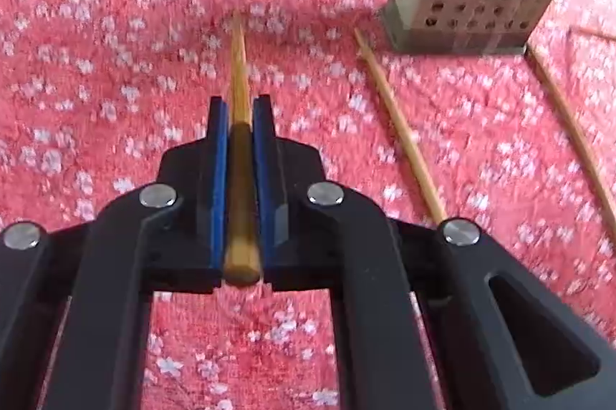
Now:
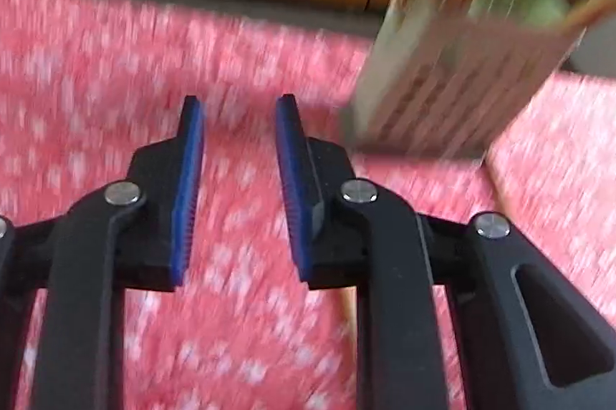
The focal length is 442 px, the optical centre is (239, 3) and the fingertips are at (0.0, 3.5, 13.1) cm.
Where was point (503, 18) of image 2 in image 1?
out of view
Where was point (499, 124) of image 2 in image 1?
[534, 13]
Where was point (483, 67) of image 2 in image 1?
out of view
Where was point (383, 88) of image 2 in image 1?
out of view
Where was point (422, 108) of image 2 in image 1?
[460, 1]
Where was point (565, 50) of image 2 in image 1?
out of view
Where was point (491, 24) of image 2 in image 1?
out of view
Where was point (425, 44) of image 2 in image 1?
out of view
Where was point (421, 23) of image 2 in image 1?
out of view
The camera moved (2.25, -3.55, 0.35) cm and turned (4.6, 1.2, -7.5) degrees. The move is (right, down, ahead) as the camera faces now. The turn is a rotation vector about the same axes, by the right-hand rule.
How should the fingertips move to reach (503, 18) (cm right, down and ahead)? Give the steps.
Match in image 1: out of view, so can't triangulate
Depth ≈ 22.8 cm
Right of the camera ≈ 15.6 cm
Down from the camera ≈ 0.9 cm
Offset = (right, down, depth) − fingertips = (15.6, 0.9, 22.8) − (0.0, 3.5, 13.1) = (15.6, -2.6, 9.7) cm
Would the fingertips close on that exact spot? no
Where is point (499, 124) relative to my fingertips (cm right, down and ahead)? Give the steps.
Match in image 1: (534, 13)
Lens distortion: too large to triangulate
Depth ≈ 29.0 cm
Right of the camera ≈ 20.2 cm
Down from the camera ≈ 9.4 cm
Offset = (right, down, depth) − fingertips = (20.2, 9.4, 29.0) − (0.0, 3.5, 13.1) = (20.2, 5.9, 15.9) cm
Would the fingertips close on that exact spot? no
